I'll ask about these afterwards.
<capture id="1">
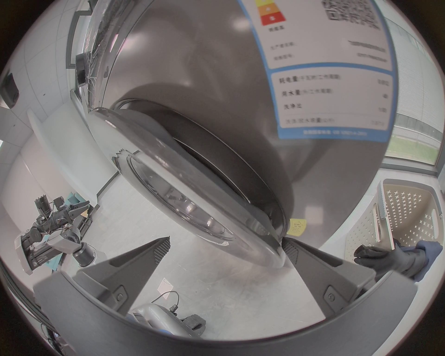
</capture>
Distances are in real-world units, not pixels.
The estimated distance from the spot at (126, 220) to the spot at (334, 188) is 1.687m.
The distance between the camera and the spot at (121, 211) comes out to 1.307m.
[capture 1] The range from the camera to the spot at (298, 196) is 0.091m.
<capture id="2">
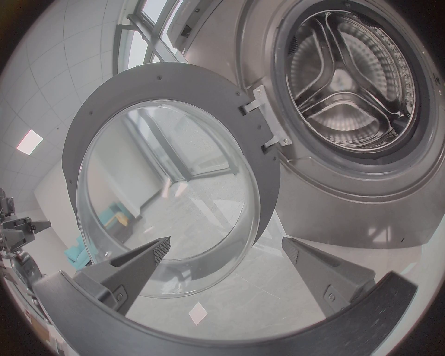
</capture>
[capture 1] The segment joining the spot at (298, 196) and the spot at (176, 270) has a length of 0.801m.
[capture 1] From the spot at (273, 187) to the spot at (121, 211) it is 1.927m.
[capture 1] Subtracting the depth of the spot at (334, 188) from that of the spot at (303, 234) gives 0.066m.
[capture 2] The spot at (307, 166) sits 0.227m from the camera.
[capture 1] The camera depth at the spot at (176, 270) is 0.582m.
